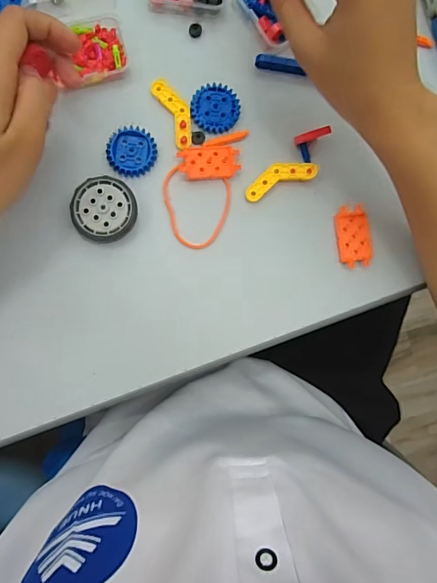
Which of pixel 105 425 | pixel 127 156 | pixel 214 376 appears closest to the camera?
pixel 127 156

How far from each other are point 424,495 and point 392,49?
0.882 ft

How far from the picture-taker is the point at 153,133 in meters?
0.32

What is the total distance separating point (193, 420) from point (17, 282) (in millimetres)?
185

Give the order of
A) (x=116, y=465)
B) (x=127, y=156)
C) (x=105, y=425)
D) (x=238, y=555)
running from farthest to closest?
(x=105, y=425) > (x=127, y=156) > (x=116, y=465) > (x=238, y=555)

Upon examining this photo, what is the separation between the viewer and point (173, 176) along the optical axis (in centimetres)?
32.2

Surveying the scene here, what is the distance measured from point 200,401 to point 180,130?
0.25 metres

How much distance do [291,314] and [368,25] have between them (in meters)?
0.21

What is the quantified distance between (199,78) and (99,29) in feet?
0.28

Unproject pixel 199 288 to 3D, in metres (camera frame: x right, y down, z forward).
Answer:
(-0.016, -0.003, 0.337)

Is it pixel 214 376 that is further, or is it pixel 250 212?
pixel 214 376

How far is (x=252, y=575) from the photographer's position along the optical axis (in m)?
0.22

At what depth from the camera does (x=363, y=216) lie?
0.34m

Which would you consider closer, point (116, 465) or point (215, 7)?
point (116, 465)

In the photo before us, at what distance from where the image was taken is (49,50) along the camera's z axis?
251 millimetres

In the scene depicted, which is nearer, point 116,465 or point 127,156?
point 116,465

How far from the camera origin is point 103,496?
0.814ft

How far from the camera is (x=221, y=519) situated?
0.24 meters

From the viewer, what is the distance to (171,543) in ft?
0.72

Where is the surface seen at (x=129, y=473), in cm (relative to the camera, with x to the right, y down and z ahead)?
(-5.8, 11.5, 27.1)

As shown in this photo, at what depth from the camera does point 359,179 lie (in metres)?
0.33

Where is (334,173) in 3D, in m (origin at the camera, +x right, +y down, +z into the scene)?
(0.093, -0.097, 0.335)

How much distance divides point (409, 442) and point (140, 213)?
99.6 centimetres
